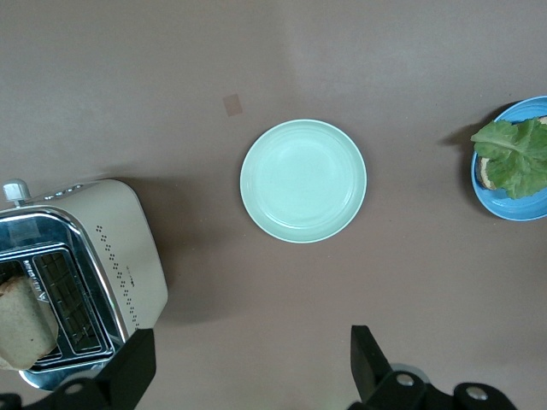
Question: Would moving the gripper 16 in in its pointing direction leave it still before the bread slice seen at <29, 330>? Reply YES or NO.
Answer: NO

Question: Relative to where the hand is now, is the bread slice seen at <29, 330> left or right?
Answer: left

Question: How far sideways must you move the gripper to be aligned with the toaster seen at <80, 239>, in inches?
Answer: left 8.4 in

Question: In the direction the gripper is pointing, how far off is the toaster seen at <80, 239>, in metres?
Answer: 0.214 m

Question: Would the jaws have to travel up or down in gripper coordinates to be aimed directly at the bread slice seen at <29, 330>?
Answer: down

